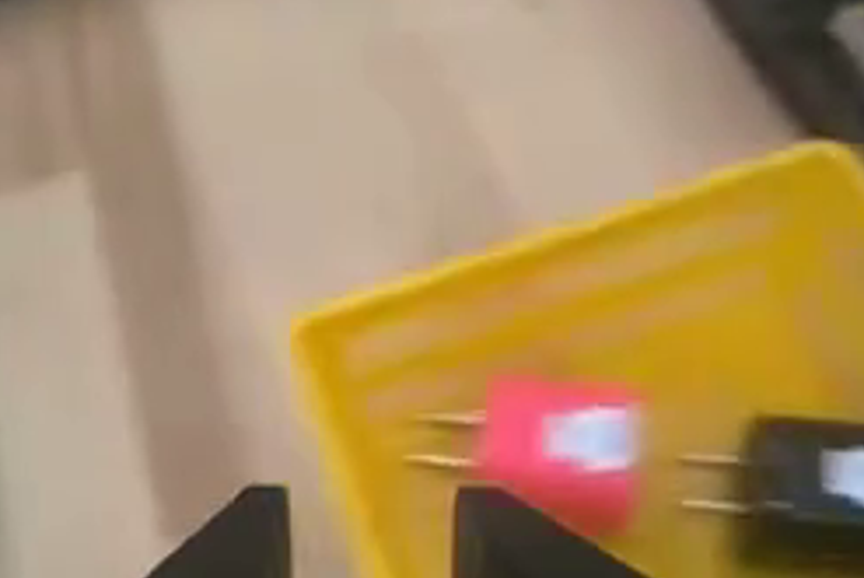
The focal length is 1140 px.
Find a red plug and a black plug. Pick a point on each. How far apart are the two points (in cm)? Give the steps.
Red plug: at (564, 439), depth ~ 28.1 cm
Black plug: at (834, 485), depth ~ 26.6 cm
Difference across the image ~ 6.0 cm
Depth difference = 28.1 - 26.6 = 1.5 cm
Straight-line distance = sqrt(difference across the image**2 + depth difference**2) = sqrt(6.0**2 + 1.5**2) = 6.2 cm
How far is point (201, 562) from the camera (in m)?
0.09
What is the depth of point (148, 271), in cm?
37.2
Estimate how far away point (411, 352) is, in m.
0.30
